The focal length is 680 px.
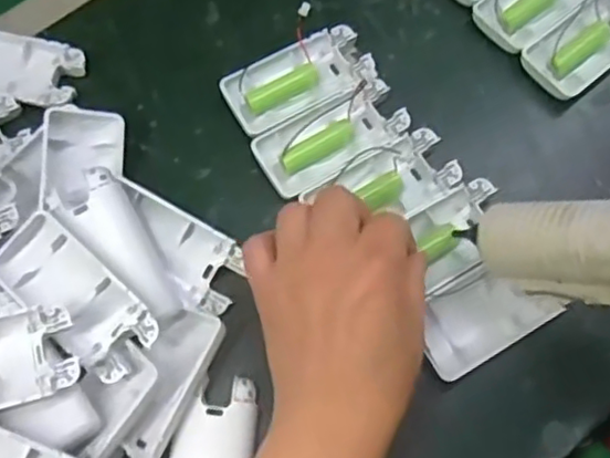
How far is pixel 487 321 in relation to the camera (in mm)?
394

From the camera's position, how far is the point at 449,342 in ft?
1.279

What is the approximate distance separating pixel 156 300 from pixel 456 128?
0.714ft

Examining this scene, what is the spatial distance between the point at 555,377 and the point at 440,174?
0.440 ft

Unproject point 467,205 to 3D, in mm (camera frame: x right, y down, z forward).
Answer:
(100, -15, 418)

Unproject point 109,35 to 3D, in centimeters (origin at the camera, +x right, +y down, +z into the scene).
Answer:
(-13.3, -13.1, 45.9)

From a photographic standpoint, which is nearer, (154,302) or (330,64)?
(154,302)

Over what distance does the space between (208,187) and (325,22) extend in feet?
0.469

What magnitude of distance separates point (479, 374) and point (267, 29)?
26.3 centimetres

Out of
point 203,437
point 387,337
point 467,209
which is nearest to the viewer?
point 387,337

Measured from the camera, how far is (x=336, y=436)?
30.3 centimetres

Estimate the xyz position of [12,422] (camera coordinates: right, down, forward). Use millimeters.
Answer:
(-142, 94, 333)

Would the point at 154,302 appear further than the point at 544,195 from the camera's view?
No

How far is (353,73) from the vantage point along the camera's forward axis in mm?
448

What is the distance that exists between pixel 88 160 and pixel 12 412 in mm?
149

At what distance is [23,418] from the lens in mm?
335

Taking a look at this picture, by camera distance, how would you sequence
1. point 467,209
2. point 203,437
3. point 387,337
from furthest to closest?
point 467,209, point 203,437, point 387,337

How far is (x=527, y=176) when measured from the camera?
0.433 meters

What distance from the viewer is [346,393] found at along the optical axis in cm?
30.8

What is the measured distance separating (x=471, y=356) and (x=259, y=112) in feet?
0.645

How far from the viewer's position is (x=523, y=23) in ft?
1.495

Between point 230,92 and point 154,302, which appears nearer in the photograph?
point 154,302

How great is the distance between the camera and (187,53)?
456 mm
